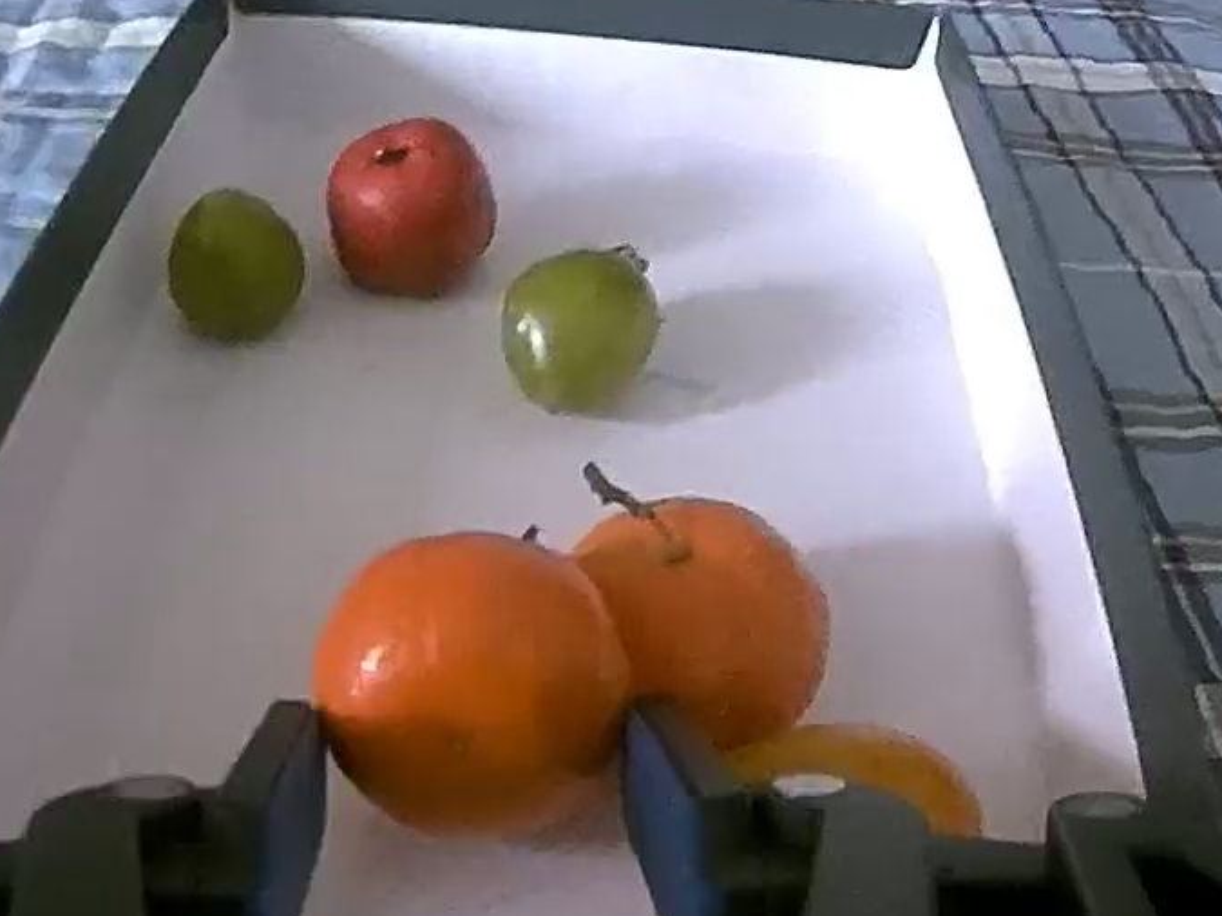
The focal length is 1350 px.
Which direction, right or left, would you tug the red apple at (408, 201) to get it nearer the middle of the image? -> Right
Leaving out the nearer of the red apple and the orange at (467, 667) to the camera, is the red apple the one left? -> Yes
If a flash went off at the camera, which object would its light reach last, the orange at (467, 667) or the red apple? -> The red apple
